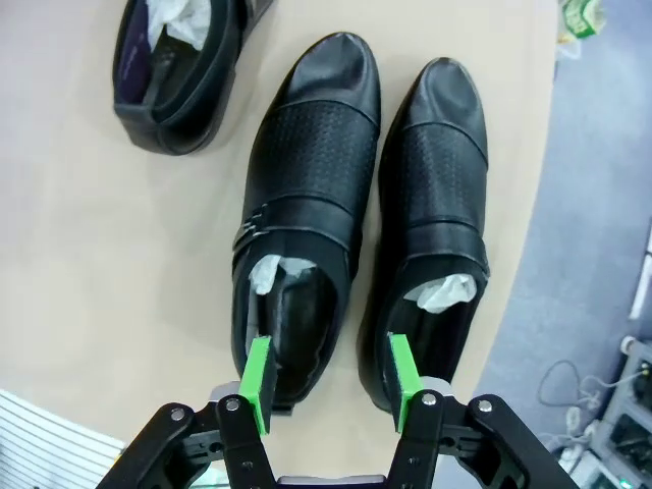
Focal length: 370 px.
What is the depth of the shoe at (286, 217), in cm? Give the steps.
Real span ≈ 7.9 cm
Edges: (243, 210), (361, 230)
Apparent span = √((361 − 243)² + (230 − 210)²) = 120 px
Depth = focal length × real span / apparent span = 370 × 7.9 / 120 = 24.4 cm
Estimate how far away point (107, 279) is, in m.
0.293
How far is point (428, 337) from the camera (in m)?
0.273
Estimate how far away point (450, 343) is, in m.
0.248
